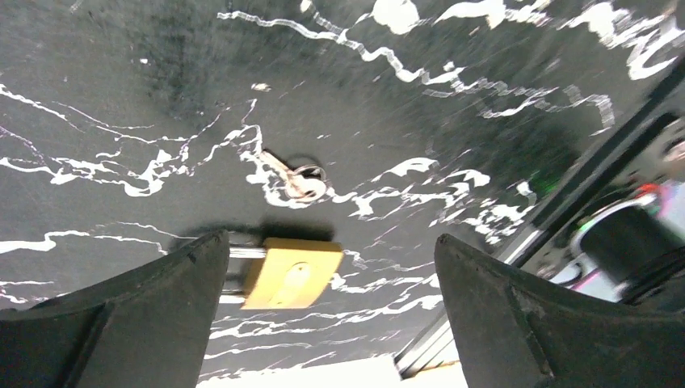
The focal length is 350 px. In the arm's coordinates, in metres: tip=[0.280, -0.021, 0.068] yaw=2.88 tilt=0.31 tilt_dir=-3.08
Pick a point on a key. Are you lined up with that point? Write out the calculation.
Key: pixel (305, 187)
Going straight down, the gripper lands at: (303, 165)
Error right in the picture ~ 0.000 m
Error up in the picture ~ -0.015 m
Picture right, in the arm's axes = (cos(yaw), sin(yaw)) = (cos(2.88), sin(2.88)) = (-0.966, 0.259)
Picture up, in the arm's axes = (-sin(yaw), cos(yaw)) = (-0.259, -0.966)
Move = error right * picture right + error up * picture up = 0.000 * (-0.966, 0.259) + (-0.015) * (-0.259, -0.966) = (0.004, 0.014) m
Target = tip + move = (0.280, -0.021) + (0.004, 0.014) = (0.284, -0.007) m
Distance to move = sqrt(0.004**2 + 0.014**2) = 0.015 m
Lined up (within 0.02 m)? 0.015 < 0.02, so yes
